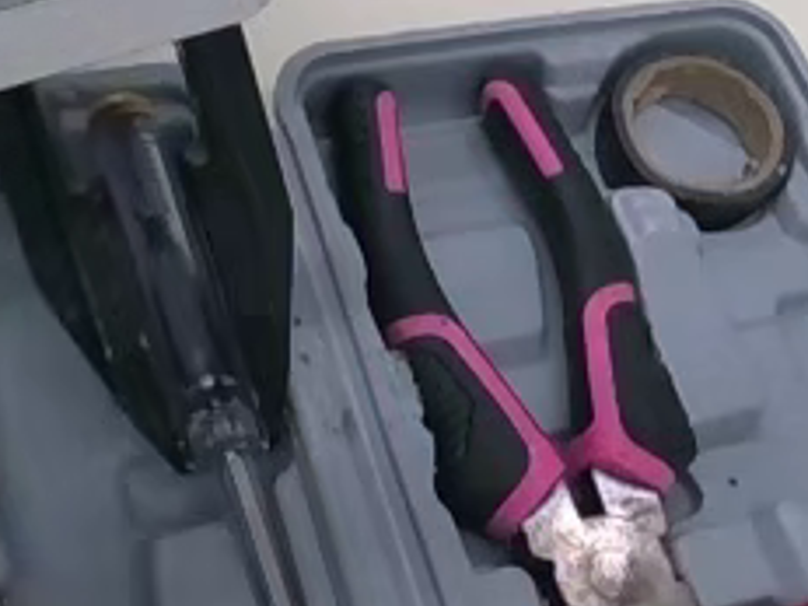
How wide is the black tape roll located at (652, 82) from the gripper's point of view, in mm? 41 millimeters
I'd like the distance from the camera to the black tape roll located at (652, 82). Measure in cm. 29.6 centimeters
